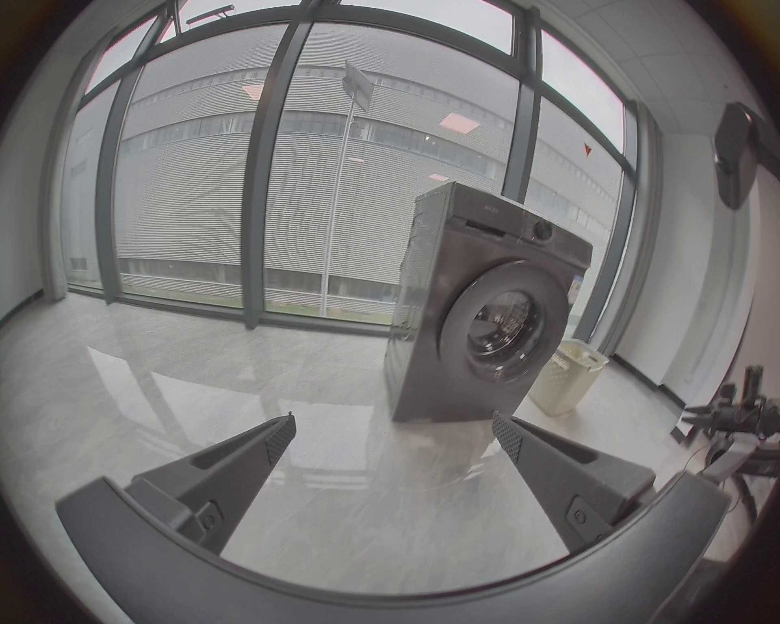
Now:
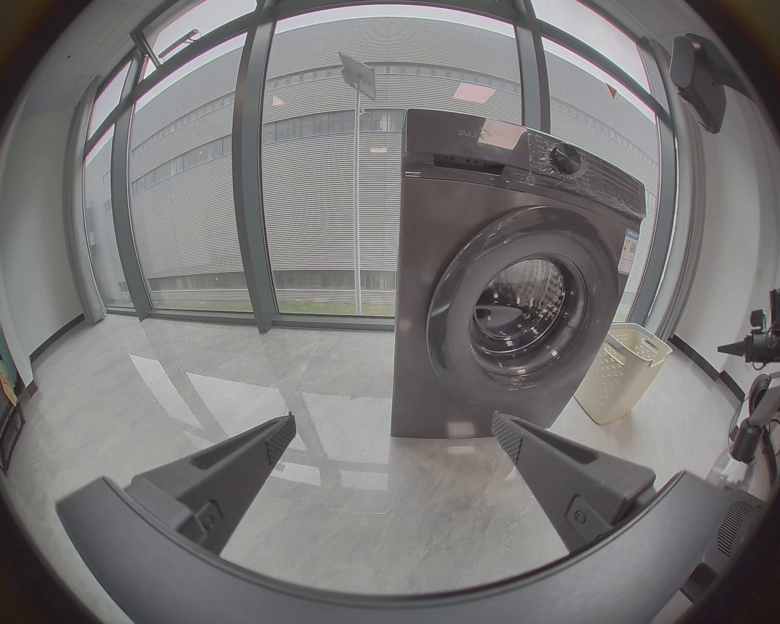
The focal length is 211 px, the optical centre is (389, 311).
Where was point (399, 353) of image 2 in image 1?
[415, 354]
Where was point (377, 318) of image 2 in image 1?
[364, 324]
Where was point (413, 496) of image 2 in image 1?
[416, 469]
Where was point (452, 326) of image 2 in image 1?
[454, 335]
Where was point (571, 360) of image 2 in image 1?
[529, 362]
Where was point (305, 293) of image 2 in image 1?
[296, 295]
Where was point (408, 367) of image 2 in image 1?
[419, 362]
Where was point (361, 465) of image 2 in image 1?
[369, 448]
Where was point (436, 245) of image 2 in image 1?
[455, 278]
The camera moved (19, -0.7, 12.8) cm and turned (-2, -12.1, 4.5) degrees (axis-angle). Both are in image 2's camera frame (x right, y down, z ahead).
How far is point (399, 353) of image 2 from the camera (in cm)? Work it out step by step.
Match in image 1: (415, 354)
Lens distortion: small
Without the rotation = (415, 354) rotated by (2, 12.1, -4.5) degrees = (465, 344)
Parallax in x = 465 - 399 = 66 px
Pixels from centre = 465 - 389 = 76 px
Depth = (focal length * move right - pixels from centre * move ahead) / parallax = (211 * 19 - 76 * 12.8) / 66 = (4009 - 972.8) / 66 = 3036.2 / 66 = 46.0 cm
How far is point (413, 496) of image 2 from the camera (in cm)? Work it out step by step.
Match in image 1: (416, 469)
Lens distortion: too large to triangulate
Depth ≈ 45.5 cm
